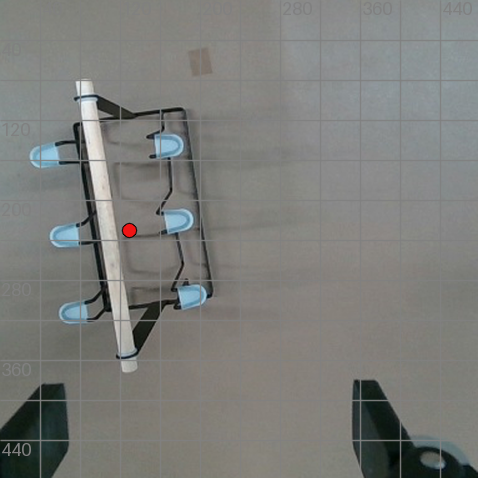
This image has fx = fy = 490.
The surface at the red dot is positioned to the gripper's left.
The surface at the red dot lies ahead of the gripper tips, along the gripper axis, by 0.415 m.
